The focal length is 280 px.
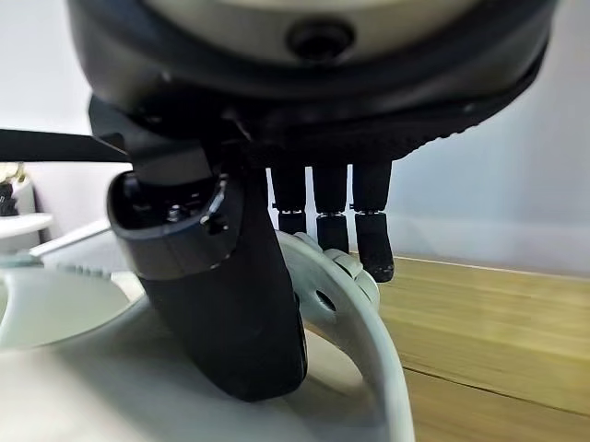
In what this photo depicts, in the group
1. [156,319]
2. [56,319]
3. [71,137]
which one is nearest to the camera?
[156,319]

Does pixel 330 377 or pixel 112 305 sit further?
pixel 112 305

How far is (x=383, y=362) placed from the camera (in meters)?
0.100

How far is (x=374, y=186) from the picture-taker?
129 mm

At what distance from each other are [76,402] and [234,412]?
0.173ft

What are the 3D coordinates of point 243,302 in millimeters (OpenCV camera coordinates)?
(-12, 17, 65)

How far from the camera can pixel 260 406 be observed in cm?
9.0

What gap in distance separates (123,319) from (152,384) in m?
0.027

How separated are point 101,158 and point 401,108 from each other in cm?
30.3

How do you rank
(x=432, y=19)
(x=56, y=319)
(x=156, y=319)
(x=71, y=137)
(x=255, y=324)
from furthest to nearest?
1. (x=71, y=137)
2. (x=56, y=319)
3. (x=156, y=319)
4. (x=255, y=324)
5. (x=432, y=19)

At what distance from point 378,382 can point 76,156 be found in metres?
0.299

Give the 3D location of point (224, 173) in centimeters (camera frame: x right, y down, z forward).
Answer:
(-1.5, -1.2, 5.8)

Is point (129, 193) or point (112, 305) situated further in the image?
point (112, 305)

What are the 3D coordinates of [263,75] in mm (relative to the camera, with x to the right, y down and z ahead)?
(-5, -26, 47)

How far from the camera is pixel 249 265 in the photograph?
0.207ft

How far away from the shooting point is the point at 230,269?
2.42 inches

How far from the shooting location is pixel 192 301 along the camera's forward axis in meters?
0.063

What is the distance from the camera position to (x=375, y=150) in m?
0.071

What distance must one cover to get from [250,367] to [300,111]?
65mm

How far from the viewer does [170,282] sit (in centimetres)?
6.0

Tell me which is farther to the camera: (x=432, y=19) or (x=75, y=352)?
(x=75, y=352)

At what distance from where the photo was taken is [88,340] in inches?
4.19

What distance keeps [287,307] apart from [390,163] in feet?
0.261
